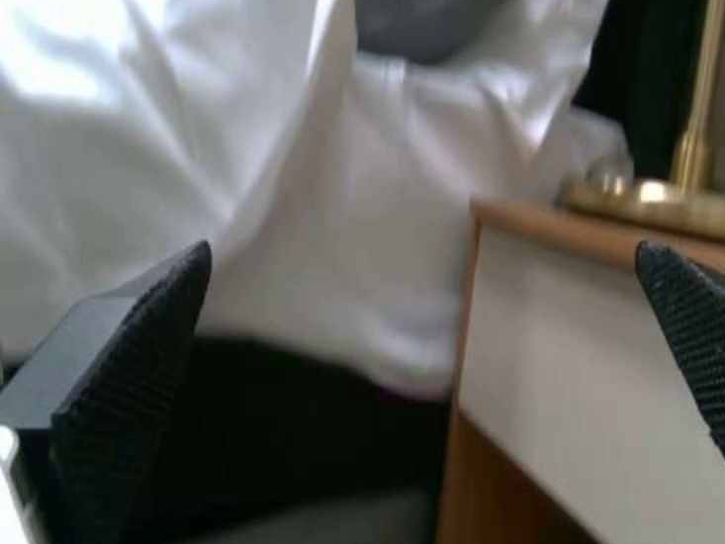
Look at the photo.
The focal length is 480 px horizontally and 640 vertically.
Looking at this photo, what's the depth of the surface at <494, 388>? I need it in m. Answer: ~0.440 m
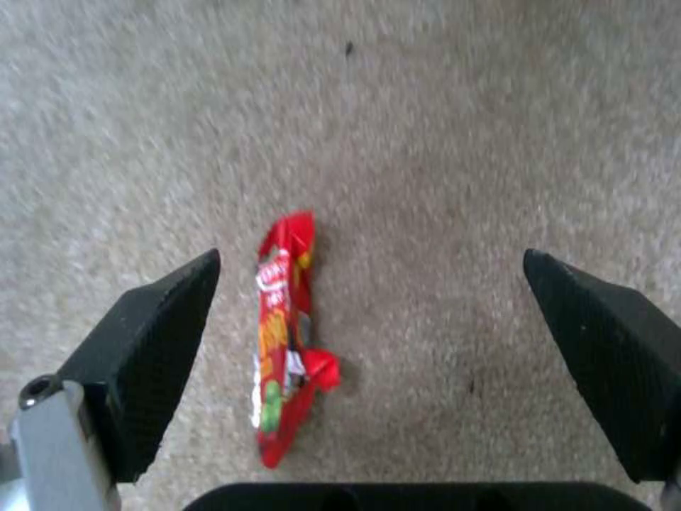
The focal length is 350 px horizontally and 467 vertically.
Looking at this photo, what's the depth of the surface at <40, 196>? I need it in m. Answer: ~0.173 m
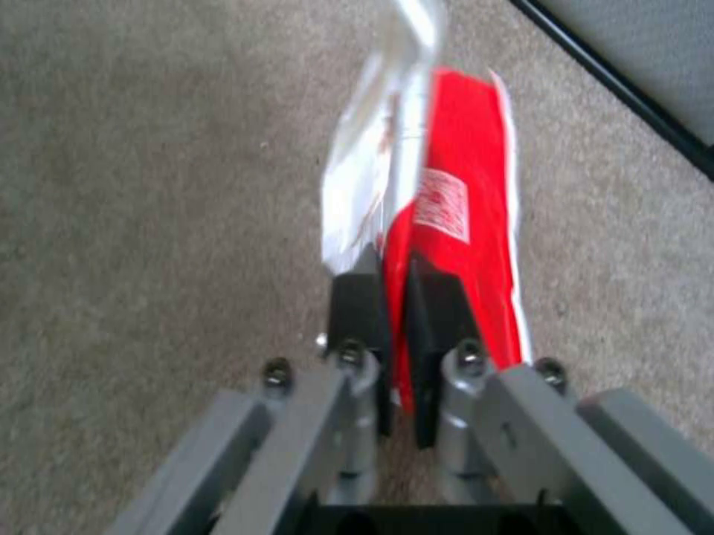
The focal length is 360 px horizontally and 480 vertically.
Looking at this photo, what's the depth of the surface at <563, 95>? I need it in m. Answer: ~0.261 m
